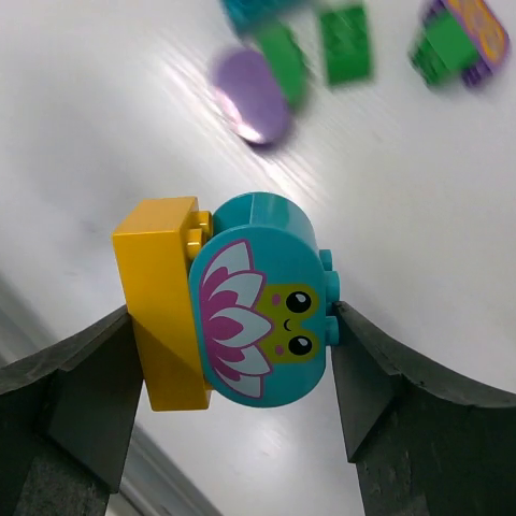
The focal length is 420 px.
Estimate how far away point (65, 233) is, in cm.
32.9
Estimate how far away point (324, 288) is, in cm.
11.9
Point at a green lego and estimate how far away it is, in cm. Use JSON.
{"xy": [445, 51], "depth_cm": 25.0}
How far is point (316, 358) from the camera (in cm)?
12.9
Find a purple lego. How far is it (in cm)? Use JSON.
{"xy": [493, 43], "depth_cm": 24.5}
